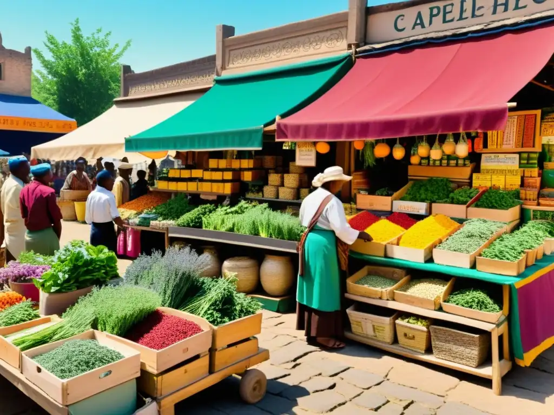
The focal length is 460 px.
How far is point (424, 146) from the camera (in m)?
5.844
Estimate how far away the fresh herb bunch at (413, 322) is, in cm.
478.9
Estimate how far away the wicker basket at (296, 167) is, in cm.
780.5
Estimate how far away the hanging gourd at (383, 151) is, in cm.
628.9
